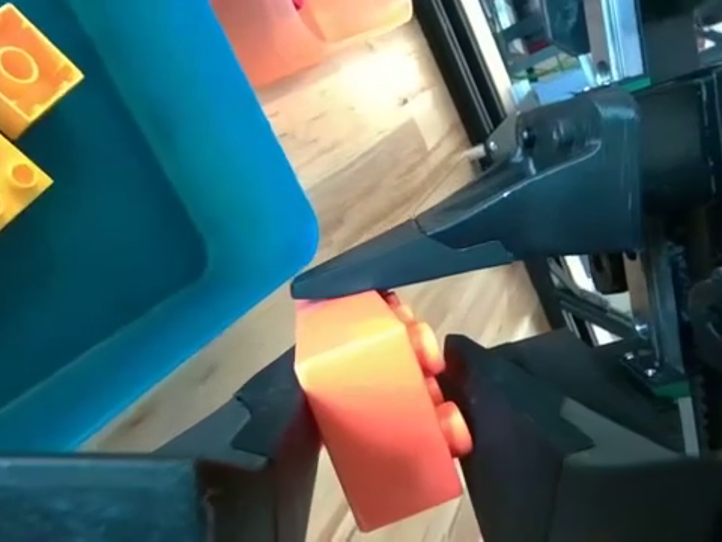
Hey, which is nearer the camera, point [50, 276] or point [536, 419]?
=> point [536, 419]
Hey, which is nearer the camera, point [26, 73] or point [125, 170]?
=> point [26, 73]
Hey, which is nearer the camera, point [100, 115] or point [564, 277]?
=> point [100, 115]
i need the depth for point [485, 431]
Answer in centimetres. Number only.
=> 8.2
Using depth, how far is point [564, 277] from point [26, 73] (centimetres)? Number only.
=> 52.9
